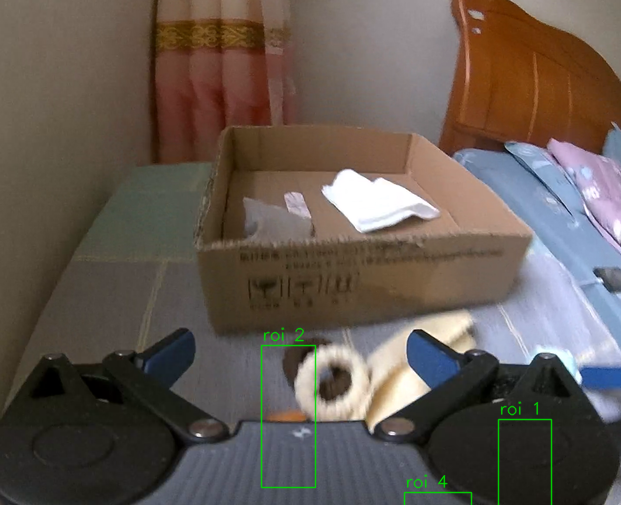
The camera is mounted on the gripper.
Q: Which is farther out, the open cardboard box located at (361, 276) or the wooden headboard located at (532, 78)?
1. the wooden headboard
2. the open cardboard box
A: 1.
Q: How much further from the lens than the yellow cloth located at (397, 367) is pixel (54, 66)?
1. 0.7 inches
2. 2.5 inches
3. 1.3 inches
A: 3.
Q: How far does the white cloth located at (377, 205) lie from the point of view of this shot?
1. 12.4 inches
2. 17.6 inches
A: 1.
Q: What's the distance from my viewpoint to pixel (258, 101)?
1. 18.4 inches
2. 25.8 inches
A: 2.
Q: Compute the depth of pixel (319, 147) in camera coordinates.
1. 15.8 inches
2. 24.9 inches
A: 1.
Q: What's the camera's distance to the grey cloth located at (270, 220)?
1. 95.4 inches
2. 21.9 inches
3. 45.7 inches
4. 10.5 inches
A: 4.
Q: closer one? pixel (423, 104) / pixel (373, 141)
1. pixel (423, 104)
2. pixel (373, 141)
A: 2.
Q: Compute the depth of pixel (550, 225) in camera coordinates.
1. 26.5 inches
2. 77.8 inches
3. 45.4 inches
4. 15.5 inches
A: 1.
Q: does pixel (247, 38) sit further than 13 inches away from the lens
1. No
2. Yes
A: 2.
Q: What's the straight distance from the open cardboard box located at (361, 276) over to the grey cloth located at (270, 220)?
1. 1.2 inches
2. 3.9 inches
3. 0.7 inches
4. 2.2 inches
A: 2.
